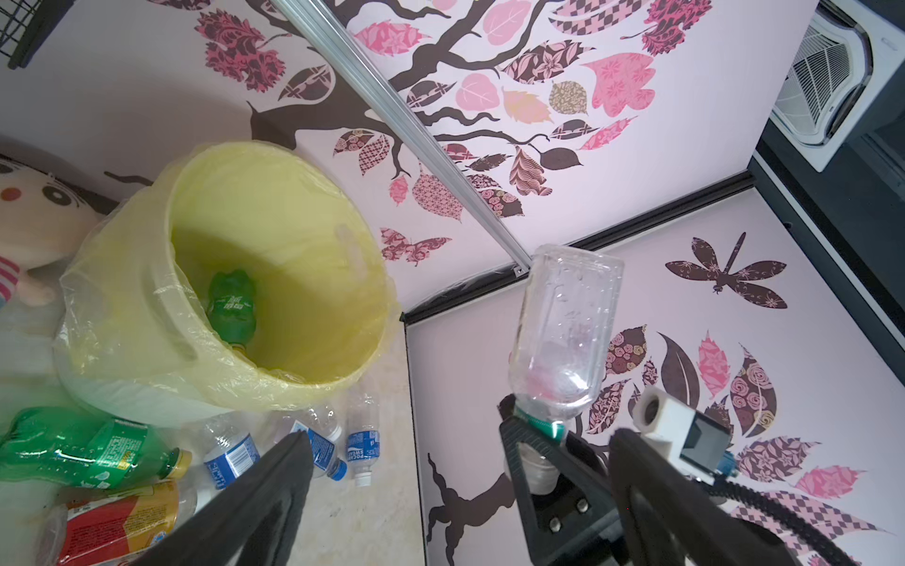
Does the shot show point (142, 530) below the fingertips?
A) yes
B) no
A)

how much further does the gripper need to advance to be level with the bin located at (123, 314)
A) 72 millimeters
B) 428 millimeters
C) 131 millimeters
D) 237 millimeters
C)

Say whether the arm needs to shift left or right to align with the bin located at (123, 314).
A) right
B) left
B)

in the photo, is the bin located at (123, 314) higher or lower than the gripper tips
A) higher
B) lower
A)

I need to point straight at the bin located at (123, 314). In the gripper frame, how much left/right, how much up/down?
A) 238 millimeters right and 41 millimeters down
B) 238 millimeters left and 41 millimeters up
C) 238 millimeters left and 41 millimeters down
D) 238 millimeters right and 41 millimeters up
C)

